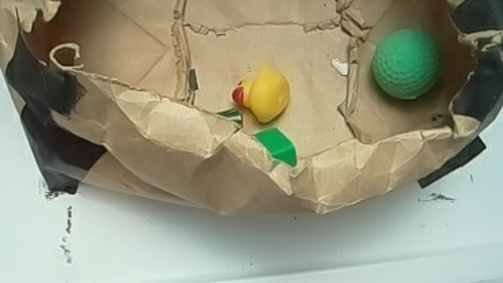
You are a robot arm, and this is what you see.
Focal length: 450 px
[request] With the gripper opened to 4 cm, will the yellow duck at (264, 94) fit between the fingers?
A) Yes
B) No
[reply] A)
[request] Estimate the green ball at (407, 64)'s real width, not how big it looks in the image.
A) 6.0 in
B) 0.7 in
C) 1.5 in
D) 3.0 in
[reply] C)
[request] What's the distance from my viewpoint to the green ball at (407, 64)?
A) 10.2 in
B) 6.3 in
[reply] A)
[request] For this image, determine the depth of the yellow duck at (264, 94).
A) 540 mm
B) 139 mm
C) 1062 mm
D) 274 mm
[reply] D)
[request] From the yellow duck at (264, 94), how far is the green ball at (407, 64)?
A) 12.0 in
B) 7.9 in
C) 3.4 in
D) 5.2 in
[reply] C)
